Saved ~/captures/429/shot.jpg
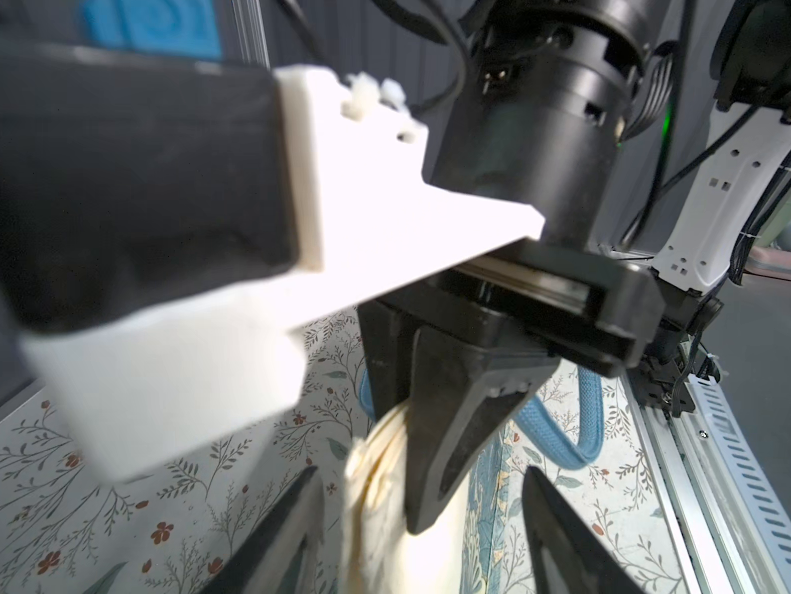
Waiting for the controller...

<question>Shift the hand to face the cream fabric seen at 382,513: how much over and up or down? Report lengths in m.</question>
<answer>left: 0.011; down: 0.008</answer>
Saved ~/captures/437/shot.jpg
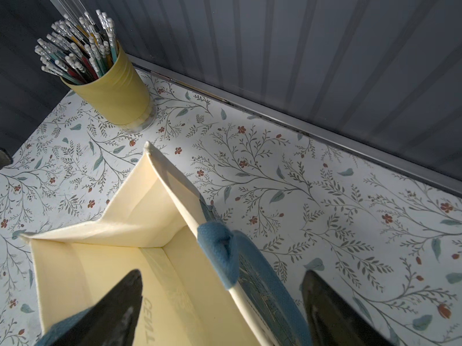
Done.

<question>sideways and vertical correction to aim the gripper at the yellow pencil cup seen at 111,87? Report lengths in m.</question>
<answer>left: 0.195; up: 0.058</answer>
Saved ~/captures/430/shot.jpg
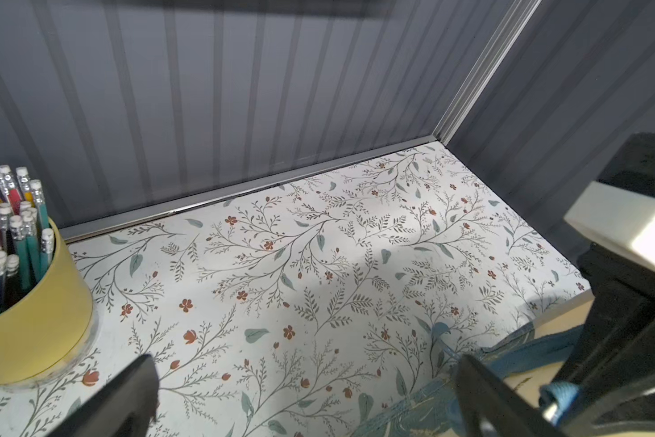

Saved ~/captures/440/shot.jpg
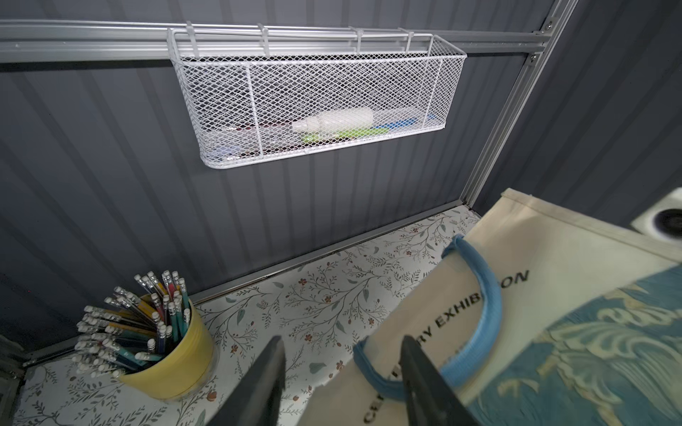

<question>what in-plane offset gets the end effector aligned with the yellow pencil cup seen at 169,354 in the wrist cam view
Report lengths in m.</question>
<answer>left: 0.226; down: 0.212</answer>
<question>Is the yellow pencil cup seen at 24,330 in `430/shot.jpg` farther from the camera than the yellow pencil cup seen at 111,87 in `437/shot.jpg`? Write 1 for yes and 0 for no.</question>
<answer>0</answer>
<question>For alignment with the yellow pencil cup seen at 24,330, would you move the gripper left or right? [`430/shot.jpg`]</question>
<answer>left</answer>
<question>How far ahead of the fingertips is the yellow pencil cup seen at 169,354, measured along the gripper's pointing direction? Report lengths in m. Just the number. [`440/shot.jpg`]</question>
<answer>0.140</answer>
